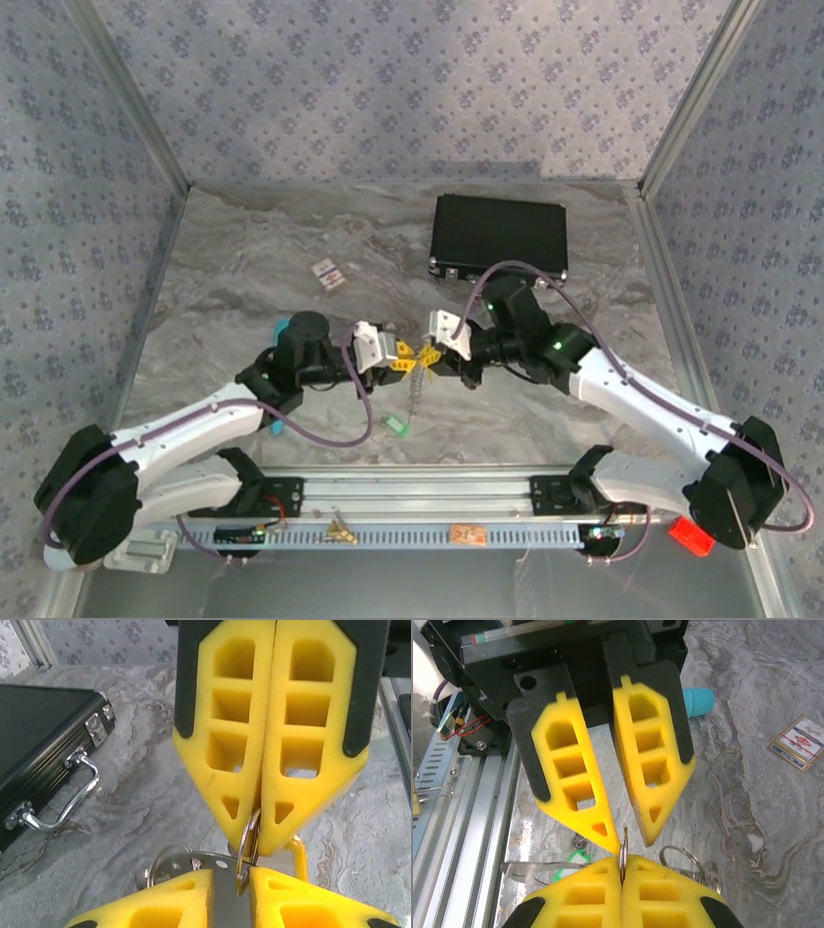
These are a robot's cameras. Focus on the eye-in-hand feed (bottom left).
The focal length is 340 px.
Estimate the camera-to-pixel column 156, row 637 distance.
About 707 millimeters from the camera.

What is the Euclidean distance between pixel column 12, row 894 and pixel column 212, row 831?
Around 197 millimeters, point to point.

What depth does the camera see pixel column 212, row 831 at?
340 millimeters from the camera.

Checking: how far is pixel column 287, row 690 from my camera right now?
I'd say 81 millimeters.

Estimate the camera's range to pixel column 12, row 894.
Pixel column 12, row 894 sits about 324 millimeters away.

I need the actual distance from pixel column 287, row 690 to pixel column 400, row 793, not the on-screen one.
Roughly 316 millimeters.

